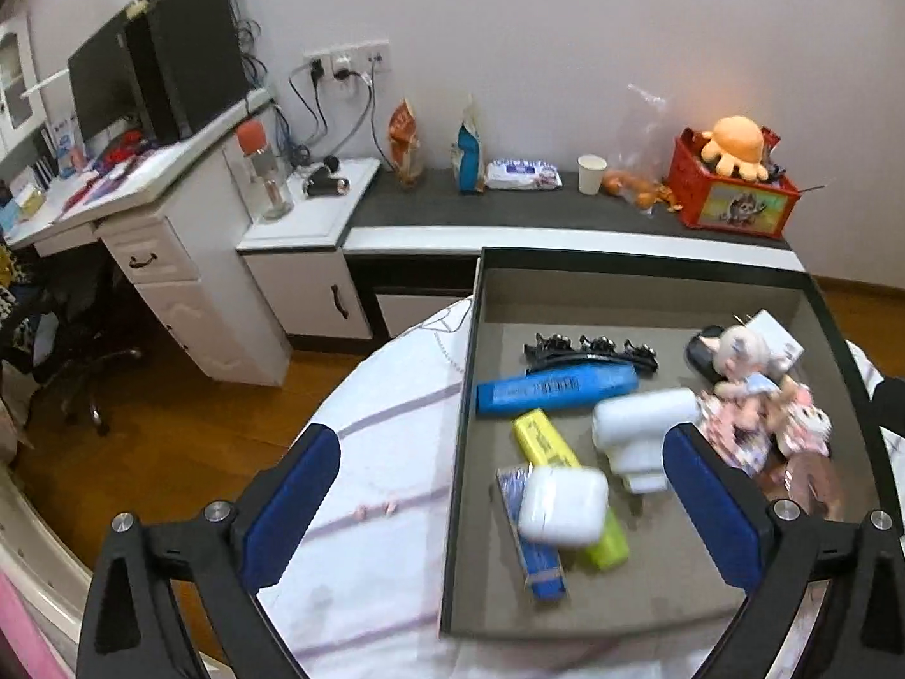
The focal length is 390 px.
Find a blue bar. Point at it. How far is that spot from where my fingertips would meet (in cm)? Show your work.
Where the fingertips would meet: at (497, 416), depth ≈ 13.1 cm
Blue bar: at (556, 390), depth ≈ 24.0 cm
Ahead = object depth - fingertip depth = 24.0 - 13.1 = 10.9 cm
Right of the fingertips ≈ 3.6 cm
Down from the fingertips ≈ 1.3 cm
Straight-line distance = √(ahead² + right² + down²) = √(10.9² + 3.6² + 1.3²) = 11.6 cm
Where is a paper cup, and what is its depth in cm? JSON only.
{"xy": [591, 173], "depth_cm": 93.8}
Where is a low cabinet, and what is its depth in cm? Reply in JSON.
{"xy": [571, 238], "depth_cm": 85.8}
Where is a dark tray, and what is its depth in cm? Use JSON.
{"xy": [470, 379], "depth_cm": 21.5}
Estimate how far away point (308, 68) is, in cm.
82.3
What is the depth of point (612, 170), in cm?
95.9
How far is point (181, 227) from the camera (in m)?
0.616
